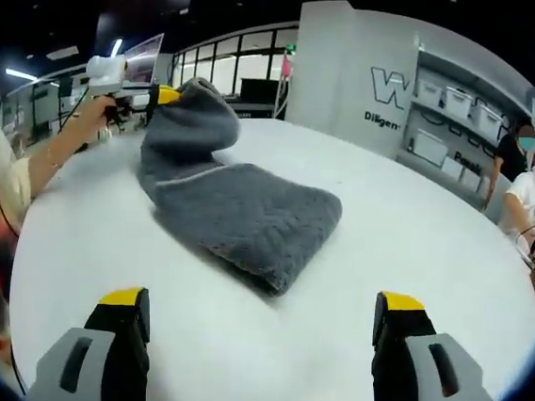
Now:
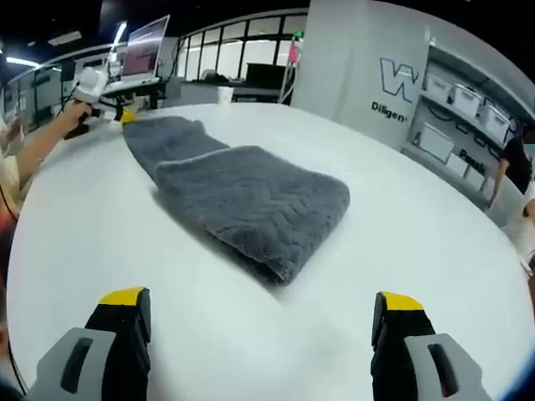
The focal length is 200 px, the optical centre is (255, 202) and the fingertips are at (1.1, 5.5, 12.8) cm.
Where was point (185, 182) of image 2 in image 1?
[183, 200]
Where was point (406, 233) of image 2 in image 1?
[400, 240]
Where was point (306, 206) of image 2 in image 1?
[298, 220]
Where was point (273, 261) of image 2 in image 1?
[268, 273]
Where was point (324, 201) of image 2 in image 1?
[316, 215]
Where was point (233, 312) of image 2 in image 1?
[230, 322]
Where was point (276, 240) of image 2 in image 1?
[270, 253]
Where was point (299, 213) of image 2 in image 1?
[292, 227]
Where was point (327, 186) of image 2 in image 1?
[318, 200]
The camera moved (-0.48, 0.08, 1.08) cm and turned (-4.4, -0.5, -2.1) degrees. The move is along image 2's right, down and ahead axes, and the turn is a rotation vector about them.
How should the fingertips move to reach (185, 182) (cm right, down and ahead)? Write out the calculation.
Match in image 1: (183, 200)
Lens distortion: small
With the camera's turn undone = (183, 200) rotated by (4.4, 0.5, 2.1) degrees = (185, 182)
Parallax in x = 185 - 185 = 0 px, too small to triangulate
Depth ≈ 23.1 cm
Right of the camera ≈ -8.6 cm
Down from the camera ≈ -2.5 cm
From the fingertips = (right, down, depth) - fingertips = (-8.6, -2.5, 23.1) - (1.1, 5.5, 12.8) = (-9.7, -8.0, 10.3) cm
Is that point where the fingertips would close? no
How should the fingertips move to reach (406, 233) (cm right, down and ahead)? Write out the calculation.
Match in image 1: (400, 240)
Lens distortion: too large to triangulate
Depth ≈ 24.8 cm
Right of the camera ≈ 23.9 cm
Down from the camera ≈ 5.0 cm
From the fingertips = (right, down, depth) - fingertips = (23.9, 5.0, 24.8) - (1.1, 5.5, 12.8) = (22.8, -0.5, 12.0) cm
Is that point where the fingertips would close? no
